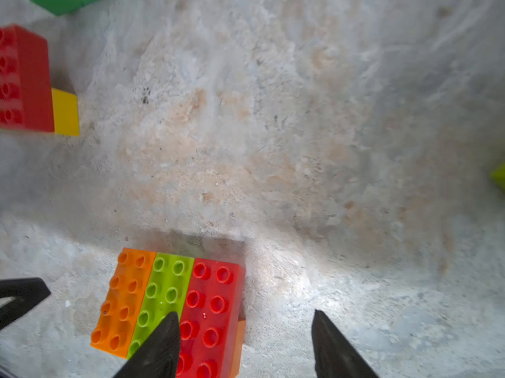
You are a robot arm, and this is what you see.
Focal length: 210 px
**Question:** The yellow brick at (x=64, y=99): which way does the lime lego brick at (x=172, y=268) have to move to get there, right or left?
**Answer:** left

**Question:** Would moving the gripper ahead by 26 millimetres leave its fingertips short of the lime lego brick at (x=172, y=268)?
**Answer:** yes

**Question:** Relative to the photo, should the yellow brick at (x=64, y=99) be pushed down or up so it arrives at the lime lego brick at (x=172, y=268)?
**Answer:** down

